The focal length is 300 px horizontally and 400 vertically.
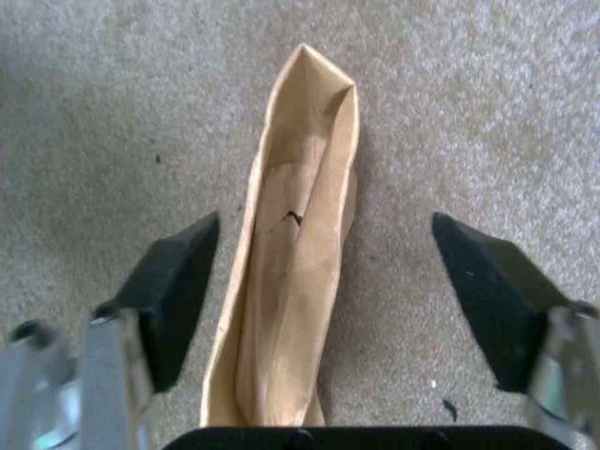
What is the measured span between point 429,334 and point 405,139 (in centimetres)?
10.6

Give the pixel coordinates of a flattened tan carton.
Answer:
(293, 251)

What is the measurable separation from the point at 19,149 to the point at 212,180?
6.02 inches

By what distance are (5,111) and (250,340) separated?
0.236 meters

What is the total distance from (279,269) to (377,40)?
14.4cm

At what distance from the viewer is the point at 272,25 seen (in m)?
0.225

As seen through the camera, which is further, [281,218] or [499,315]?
[281,218]

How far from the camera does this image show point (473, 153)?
8.62 inches

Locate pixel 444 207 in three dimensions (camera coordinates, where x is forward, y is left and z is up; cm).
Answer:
(21.8, -10.0, 0.8)

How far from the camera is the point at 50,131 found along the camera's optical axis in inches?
9.09

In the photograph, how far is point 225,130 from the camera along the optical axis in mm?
227

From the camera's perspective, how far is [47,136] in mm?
231

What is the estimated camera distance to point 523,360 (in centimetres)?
8.4

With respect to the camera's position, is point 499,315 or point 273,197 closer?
point 499,315

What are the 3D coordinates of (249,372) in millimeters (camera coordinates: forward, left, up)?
(187, 34, -70)

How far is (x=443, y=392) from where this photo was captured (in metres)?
0.211

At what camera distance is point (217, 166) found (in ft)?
0.741
